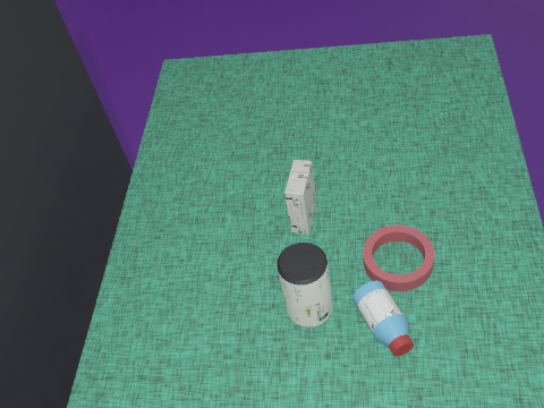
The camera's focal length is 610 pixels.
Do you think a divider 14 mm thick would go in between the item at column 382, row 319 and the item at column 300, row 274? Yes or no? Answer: yes
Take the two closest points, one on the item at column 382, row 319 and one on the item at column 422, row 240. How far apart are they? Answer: 9 mm
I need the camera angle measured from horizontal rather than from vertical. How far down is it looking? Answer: 50°
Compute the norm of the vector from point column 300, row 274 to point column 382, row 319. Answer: 129 mm
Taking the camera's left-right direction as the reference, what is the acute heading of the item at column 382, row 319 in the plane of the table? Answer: 67°
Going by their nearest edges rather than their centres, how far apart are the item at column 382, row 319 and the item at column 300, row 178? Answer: 147 mm
